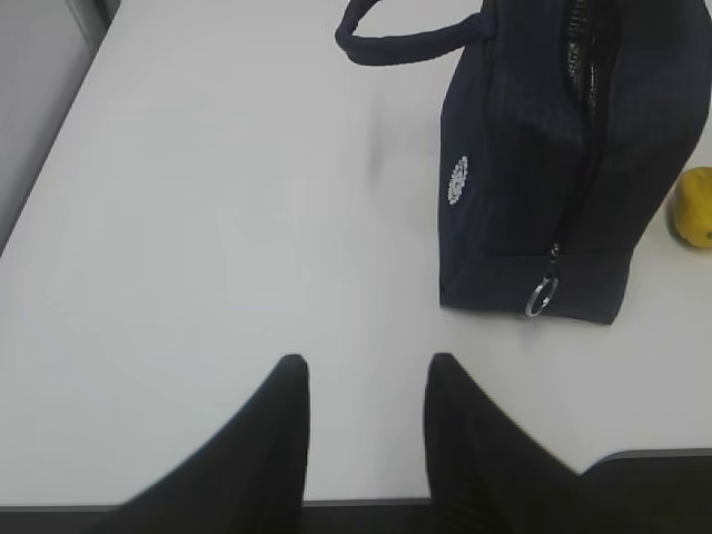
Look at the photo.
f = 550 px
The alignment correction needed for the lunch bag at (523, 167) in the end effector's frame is 0.088 metres right and 0.009 metres up.
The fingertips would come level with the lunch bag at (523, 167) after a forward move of 0.200 metres.
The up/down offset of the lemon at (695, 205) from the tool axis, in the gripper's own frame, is 0.044 metres down.
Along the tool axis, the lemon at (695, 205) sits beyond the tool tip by 0.307 metres.
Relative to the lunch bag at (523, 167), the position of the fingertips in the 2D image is lower.
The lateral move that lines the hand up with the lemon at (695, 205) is 0.254 metres right.
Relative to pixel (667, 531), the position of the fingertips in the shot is higher.
